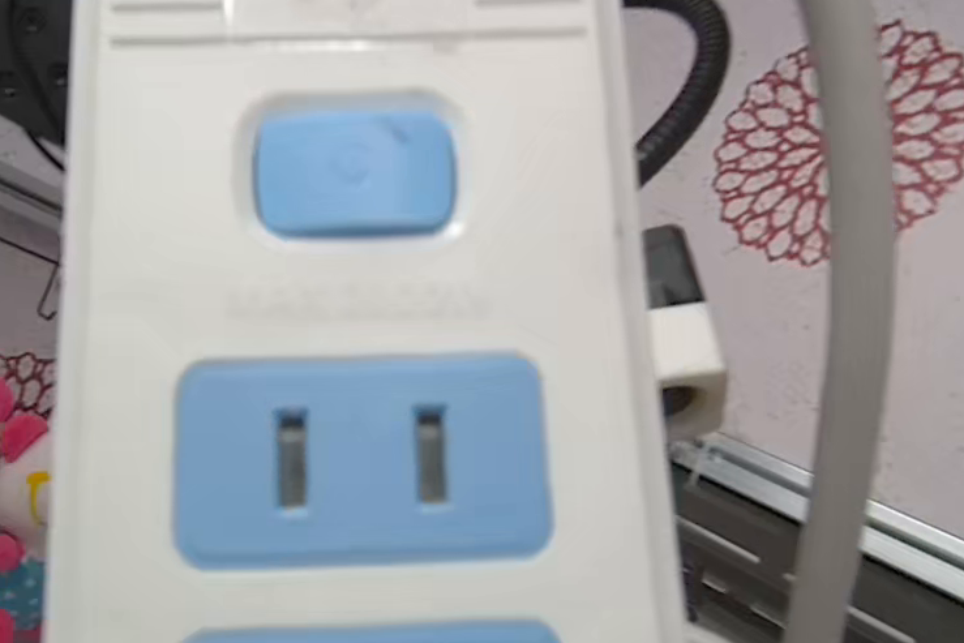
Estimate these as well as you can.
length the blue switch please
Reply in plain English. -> I'd put the blue switch at 2.0 cm.
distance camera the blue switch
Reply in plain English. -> I'd say 8.6 cm.
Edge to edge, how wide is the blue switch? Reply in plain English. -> Roughly 1.2 cm.
